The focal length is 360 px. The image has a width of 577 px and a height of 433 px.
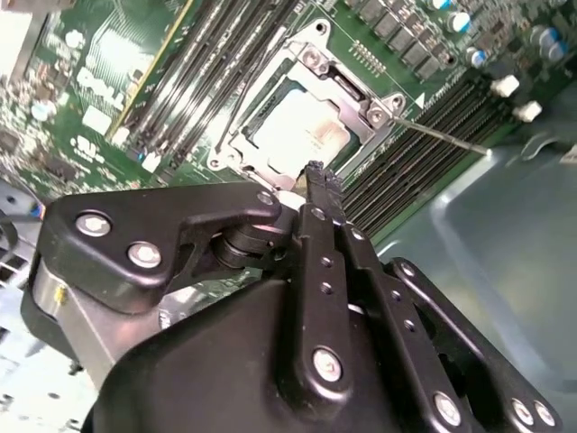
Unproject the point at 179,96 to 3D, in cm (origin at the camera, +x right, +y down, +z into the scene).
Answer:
(-5.7, -6.3, 19.0)

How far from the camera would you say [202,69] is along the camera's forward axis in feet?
0.60

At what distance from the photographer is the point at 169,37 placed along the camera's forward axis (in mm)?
149

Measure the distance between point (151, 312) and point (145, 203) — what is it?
2.6cm

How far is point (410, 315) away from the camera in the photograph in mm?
88

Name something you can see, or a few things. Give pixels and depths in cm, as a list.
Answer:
- silver cpu cover (347, 86): 18.6 cm
- thin metal locking lever (443, 136): 20.2 cm

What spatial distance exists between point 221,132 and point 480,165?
0.501 ft

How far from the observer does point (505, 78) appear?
17.1cm

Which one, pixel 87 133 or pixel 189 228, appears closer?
pixel 189 228

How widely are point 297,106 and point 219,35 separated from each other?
0.169 feet

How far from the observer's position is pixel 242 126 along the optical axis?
0.647 ft

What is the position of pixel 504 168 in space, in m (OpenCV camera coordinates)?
(0.121, -0.026, 0.197)

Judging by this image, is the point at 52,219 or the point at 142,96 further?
the point at 142,96

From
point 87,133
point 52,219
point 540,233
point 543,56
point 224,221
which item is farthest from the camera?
point 87,133

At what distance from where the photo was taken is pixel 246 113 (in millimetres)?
195

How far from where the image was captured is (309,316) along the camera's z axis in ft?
0.23

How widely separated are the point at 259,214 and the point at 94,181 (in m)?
0.16

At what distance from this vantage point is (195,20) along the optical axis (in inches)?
6.46
